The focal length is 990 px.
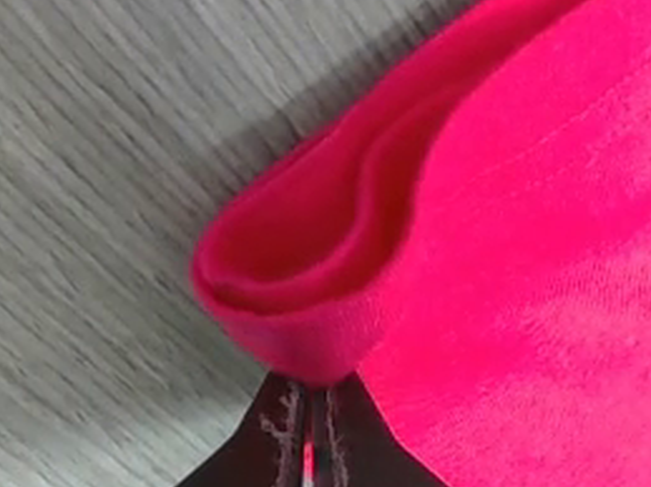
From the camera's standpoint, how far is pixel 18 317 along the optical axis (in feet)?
0.430

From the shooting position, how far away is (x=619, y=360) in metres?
0.173

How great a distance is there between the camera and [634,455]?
183 millimetres

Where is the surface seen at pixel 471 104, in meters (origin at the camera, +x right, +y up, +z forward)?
(0.021, 0.020, 0.142)

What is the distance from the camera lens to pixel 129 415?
5.64 inches

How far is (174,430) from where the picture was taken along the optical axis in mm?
147

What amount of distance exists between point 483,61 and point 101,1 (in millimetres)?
54

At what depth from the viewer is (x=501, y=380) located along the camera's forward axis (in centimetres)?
16.5

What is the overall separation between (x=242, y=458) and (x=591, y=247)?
0.080 metres

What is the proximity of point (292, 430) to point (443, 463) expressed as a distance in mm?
59

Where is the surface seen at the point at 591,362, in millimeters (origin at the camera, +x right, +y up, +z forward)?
(46, -21, 171)

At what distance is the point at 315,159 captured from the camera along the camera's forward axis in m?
0.136

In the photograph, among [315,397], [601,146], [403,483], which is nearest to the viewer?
[403,483]

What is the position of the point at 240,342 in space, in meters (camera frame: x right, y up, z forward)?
(-0.012, -0.014, 0.141)

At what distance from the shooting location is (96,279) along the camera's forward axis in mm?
133

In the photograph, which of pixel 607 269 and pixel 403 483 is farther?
pixel 607 269

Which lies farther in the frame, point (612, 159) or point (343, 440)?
point (612, 159)

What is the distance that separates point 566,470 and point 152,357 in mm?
82

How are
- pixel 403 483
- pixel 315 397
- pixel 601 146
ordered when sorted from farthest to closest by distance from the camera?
pixel 601 146 > pixel 315 397 > pixel 403 483

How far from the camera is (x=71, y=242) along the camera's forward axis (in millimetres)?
130

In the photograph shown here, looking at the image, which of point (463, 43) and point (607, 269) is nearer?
point (463, 43)
